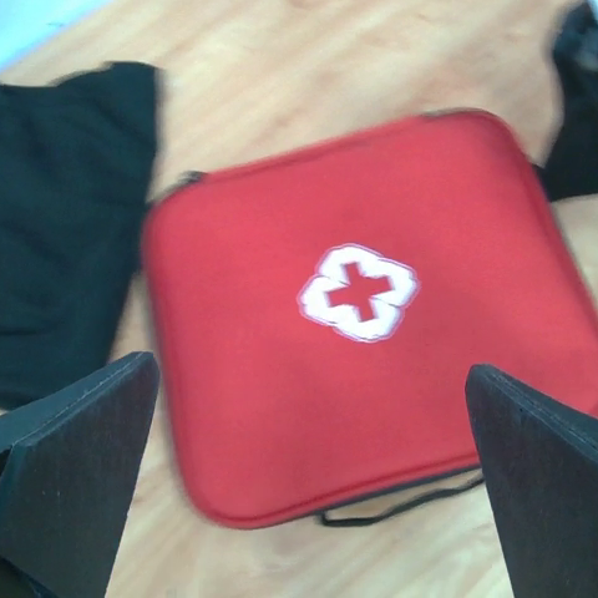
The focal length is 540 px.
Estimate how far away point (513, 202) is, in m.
0.322
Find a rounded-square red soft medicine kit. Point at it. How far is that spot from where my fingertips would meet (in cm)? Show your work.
Where the fingertips would meet: pixel (309, 371), depth ≈ 14.9 cm
Rounded-square red soft medicine kit: pixel (359, 262), depth ≈ 32.1 cm
Forward = object depth - fingertip depth = 32.1 - 14.9 = 17.2 cm
Right of the fingertips ≈ 2.9 cm
Down from the fingertips ≈ -4.4 cm
Straight-line distance = √(forward² + right² + down²) = √(17.2² + 2.9² + (-4.4)²) = 18.0 cm
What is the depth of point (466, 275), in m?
0.309
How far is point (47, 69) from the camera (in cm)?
54.5
